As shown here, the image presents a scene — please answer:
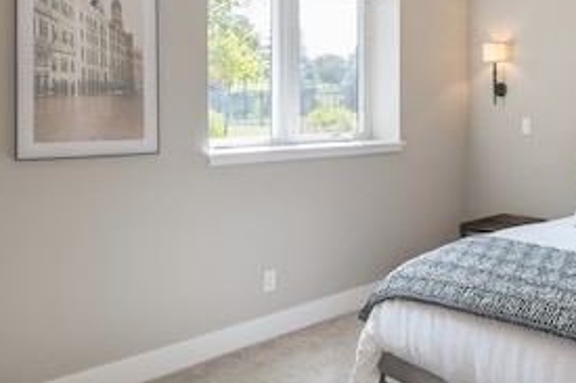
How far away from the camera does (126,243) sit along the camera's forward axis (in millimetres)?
3215

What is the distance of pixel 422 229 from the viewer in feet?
14.5

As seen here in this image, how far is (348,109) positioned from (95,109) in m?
1.73

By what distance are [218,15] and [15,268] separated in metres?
1.55

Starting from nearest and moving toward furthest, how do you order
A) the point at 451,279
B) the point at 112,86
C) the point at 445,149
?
the point at 451,279 → the point at 112,86 → the point at 445,149

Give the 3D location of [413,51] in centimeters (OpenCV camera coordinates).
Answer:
(85, -95, 422)

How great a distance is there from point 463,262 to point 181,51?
1.70 m

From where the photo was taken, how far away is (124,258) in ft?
10.6

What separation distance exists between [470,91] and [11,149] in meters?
3.04

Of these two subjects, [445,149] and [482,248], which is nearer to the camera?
[482,248]

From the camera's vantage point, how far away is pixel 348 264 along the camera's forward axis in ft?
13.4

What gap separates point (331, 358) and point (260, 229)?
0.79m

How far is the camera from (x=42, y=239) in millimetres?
2987

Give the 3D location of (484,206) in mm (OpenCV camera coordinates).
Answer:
(1452, 114, 4589)

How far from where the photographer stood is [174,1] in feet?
10.5

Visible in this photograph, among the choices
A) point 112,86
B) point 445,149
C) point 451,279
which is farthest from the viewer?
point 445,149

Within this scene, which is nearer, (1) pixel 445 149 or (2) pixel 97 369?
(2) pixel 97 369

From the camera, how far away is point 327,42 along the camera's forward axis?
13.3 feet

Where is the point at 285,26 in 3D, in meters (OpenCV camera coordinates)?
(0.00, -0.98, 3.80)

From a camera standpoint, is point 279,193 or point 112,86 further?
point 279,193

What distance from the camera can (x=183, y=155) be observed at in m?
3.33

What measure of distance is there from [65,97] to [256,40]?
116 cm

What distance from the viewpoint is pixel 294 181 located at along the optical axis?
3.76 metres
